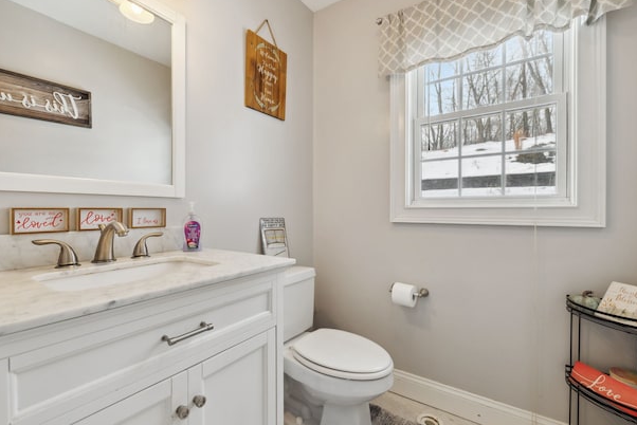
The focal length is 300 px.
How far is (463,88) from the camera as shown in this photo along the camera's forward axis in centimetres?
167

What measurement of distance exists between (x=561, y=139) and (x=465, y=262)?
0.74 metres

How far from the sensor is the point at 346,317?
6.61ft

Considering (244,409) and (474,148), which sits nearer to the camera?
(244,409)

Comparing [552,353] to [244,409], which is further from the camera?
[552,353]

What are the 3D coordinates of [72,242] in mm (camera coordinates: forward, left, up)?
(1024, 850, -104)

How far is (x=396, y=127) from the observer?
179 cm

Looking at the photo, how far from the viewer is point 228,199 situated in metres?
1.57

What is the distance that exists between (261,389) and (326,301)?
1.09 m

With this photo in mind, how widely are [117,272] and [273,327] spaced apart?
57 cm

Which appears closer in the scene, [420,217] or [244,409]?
[244,409]

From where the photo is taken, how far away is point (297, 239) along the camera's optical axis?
2.01 meters

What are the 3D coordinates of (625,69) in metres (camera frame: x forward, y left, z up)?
(1.23, -1.28, 0.60)

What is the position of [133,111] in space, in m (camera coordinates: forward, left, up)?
(1.21, 0.76, 0.41)

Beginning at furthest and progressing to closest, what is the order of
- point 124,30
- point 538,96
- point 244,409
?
1. point 538,96
2. point 124,30
3. point 244,409

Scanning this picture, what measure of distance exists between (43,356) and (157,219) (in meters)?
0.78

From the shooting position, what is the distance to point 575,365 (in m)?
1.27

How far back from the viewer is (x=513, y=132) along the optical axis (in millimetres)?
1531

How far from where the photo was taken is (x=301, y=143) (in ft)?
6.77

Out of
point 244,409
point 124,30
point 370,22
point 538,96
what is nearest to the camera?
point 244,409

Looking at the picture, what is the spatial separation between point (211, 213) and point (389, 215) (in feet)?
3.38

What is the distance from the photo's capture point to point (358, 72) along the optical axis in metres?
1.95

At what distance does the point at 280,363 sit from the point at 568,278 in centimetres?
133
